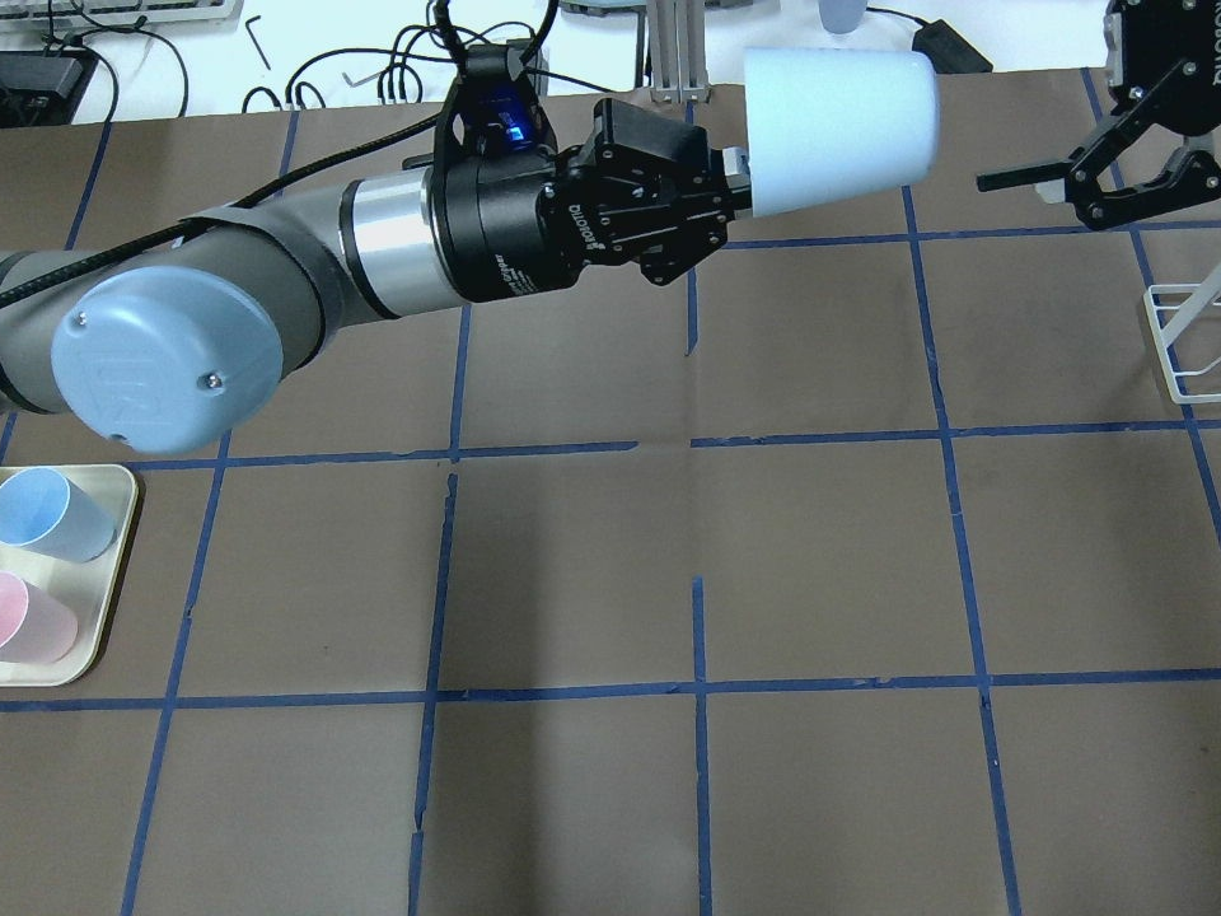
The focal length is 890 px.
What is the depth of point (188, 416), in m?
0.368
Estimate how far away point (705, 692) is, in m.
0.780
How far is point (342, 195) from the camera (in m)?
0.461
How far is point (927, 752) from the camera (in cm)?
75.4
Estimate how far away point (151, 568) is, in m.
0.864
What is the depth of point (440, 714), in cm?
78.9
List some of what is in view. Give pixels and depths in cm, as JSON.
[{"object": "blue cup top of tray", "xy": [33, 506], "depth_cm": 84.6}, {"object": "blue cup on desk", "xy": [836, 15], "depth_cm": 118.7}, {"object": "aluminium frame post", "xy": [677, 60], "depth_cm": 100.5}]
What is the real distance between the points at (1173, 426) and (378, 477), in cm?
78.5
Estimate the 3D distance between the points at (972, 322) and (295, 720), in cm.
75.9
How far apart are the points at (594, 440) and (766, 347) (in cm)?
20.3
